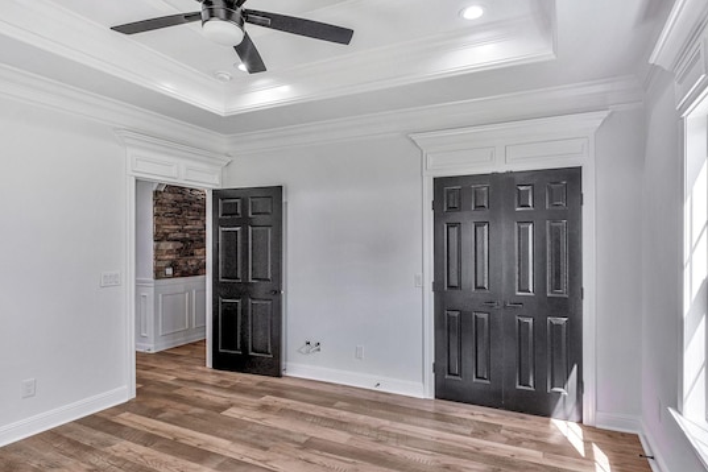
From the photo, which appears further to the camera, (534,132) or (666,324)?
(534,132)

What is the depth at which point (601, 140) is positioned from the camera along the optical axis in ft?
10.2

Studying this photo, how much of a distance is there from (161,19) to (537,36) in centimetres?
228

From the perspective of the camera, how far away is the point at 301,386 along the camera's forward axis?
408 centimetres

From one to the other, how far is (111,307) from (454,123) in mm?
3456

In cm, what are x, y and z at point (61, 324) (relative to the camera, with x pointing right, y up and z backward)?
(-231, -71, -341)

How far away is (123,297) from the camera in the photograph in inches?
151

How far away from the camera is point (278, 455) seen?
2.79 m

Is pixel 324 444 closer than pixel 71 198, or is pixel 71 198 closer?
pixel 324 444

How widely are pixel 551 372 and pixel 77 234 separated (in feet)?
13.2

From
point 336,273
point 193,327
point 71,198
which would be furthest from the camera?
point 193,327

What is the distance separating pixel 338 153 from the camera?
165 inches

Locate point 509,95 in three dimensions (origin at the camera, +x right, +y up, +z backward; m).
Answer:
(1.30, 1.17, -3.36)

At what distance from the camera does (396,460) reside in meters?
2.68

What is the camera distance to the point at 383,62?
322cm

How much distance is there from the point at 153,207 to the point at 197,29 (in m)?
3.37

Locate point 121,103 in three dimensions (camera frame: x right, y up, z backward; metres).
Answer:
(-2.01, 1.15, -3.72)

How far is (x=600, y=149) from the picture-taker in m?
3.13

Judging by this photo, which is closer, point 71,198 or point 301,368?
point 71,198

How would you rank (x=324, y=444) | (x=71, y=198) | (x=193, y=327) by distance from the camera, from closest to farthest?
(x=324, y=444)
(x=71, y=198)
(x=193, y=327)

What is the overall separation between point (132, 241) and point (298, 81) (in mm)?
2101

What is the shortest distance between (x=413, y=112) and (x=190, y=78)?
199 cm

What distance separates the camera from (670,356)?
221cm
